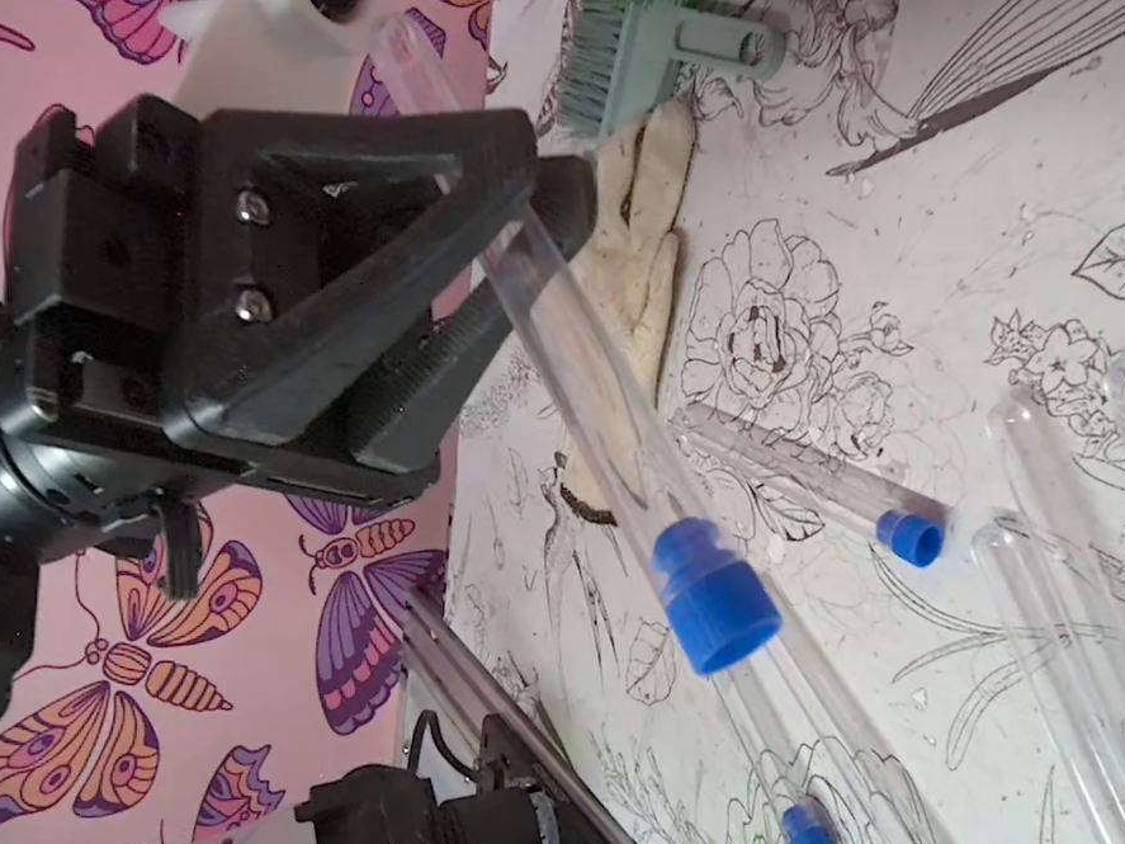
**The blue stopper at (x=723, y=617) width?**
1.4 cm

